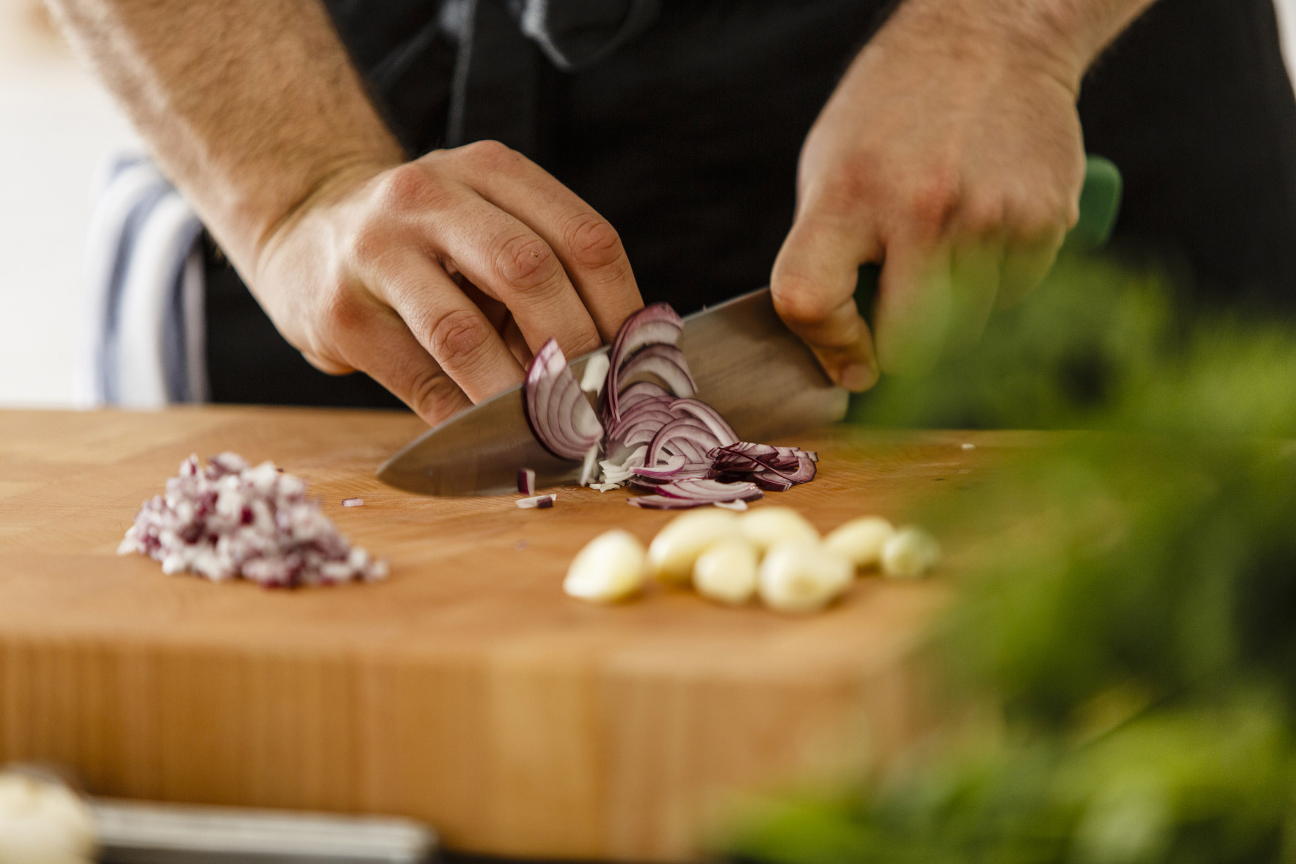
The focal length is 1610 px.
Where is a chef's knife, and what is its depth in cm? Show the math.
Position in the image: (721, 374)
Endpoints: (389, 483), (1115, 219)
Size in pixels = √((1115 − 389)² + (483 − 219)²) = 773 px
Physical size ≈ 31.9 cm
Depth = focal length × physical size / size in pixels = 1610 × 31.9 / 773 = 66.4 cm
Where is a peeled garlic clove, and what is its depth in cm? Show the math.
Position in the image: (802, 577)
Endpoints: (758, 582), (854, 571)
Size in pixels = √((854 − 758)² + (582 − 571)²) = 97 px
Physical size ≈ 2.7 cm
Depth = focal length × physical size / size in pixels = 1610 × 2.7 / 97 = 44.8 cm
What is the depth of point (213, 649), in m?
0.45
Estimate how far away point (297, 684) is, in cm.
44.4
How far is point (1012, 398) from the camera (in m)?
0.39
